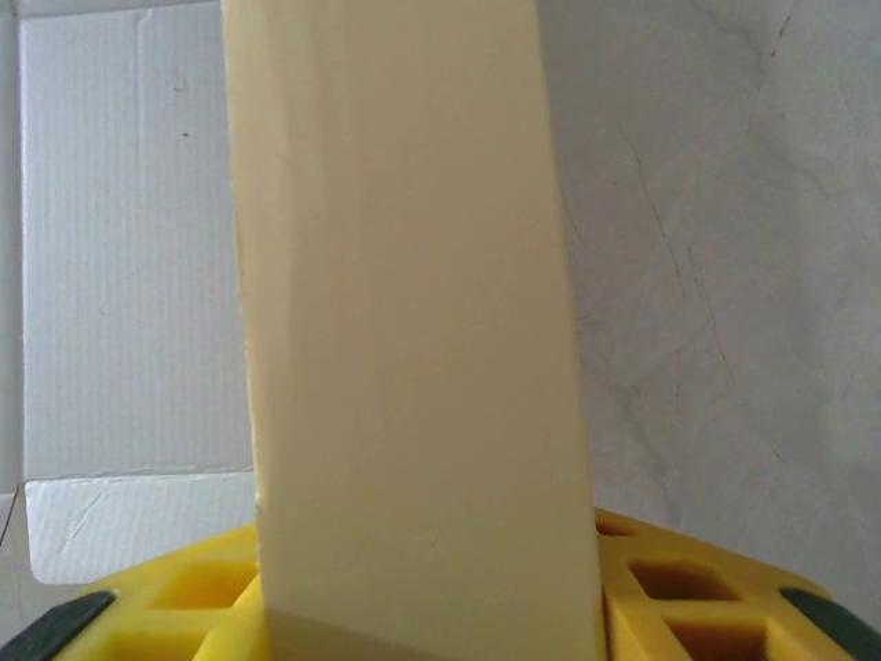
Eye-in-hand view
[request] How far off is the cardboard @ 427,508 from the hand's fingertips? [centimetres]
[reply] ~4.0 cm.
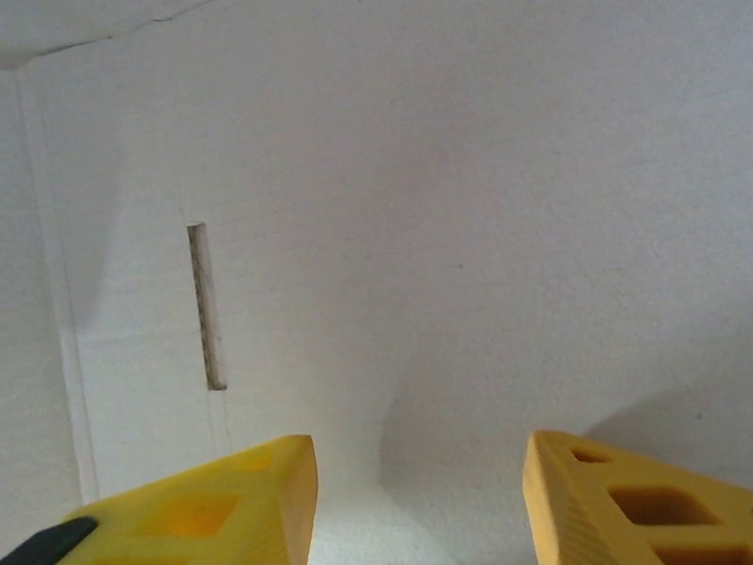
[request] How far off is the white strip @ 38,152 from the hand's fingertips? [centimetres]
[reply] ~13.4 cm.
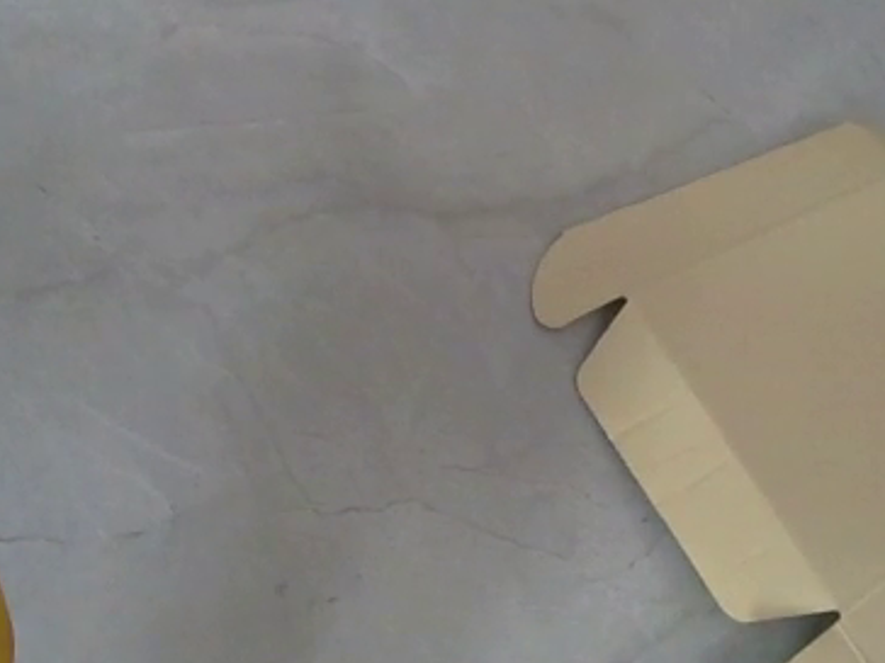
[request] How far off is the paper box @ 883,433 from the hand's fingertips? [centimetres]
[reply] ~34.3 cm.
